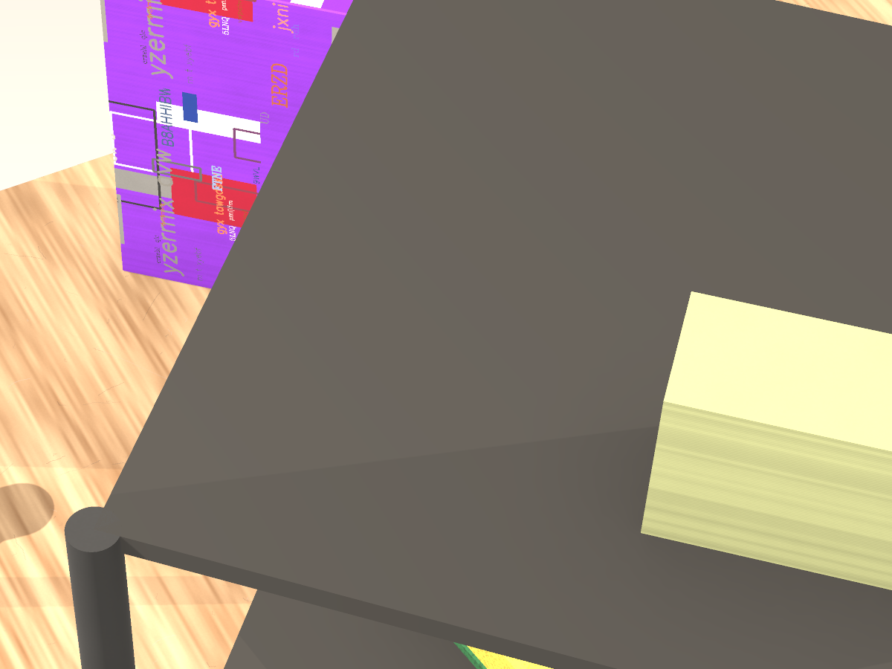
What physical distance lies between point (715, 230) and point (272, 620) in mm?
244

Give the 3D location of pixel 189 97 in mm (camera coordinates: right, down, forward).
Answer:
(-125, -116, 1170)

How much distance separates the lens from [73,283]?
4.168 feet

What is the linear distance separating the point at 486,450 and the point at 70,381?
577 millimetres

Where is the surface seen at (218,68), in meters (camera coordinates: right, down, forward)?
(-0.110, -0.128, 1.151)

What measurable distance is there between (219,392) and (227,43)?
47.1cm

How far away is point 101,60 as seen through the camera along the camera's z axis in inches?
106.35

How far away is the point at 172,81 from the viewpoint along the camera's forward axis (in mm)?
1165

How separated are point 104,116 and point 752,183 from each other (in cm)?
194.8

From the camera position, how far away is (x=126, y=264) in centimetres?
127.2

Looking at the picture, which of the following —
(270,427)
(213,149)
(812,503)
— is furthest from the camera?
(213,149)

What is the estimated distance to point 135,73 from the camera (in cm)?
116.6

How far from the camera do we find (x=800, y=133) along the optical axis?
0.779 m

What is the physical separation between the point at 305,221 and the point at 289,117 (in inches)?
16.88

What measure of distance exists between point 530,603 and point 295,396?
9.8 cm

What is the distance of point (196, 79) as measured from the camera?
1.160 metres

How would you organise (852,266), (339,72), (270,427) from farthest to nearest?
(339,72) > (852,266) > (270,427)

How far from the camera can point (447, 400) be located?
27.43 inches

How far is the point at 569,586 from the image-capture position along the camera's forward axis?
0.655 metres

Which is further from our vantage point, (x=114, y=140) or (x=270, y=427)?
(x=114, y=140)

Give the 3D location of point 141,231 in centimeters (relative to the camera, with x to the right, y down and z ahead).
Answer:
(-15.9, -5.4, 125.1)

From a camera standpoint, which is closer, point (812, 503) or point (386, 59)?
point (812, 503)

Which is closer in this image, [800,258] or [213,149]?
[800,258]
